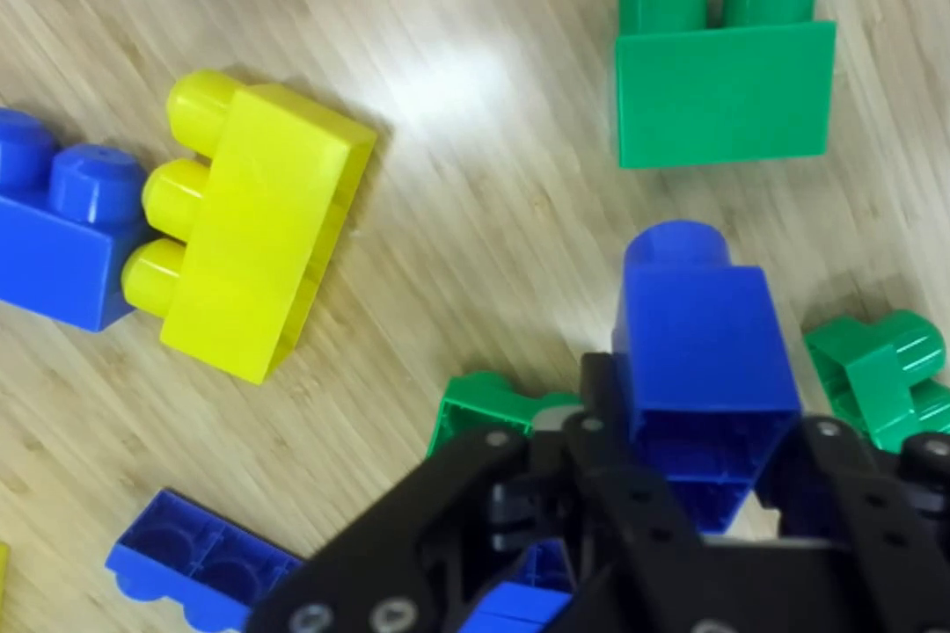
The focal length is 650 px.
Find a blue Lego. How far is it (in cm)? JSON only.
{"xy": [701, 359], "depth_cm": 13.7}
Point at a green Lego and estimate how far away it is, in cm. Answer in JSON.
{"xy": [725, 89], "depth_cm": 19.3}
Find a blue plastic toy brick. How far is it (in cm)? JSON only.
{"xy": [72, 218], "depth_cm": 21.1}
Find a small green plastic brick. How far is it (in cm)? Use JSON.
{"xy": [877, 361], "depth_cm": 22.3}
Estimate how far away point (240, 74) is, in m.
0.22
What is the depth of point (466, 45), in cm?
21.5
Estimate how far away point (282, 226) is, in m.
0.21
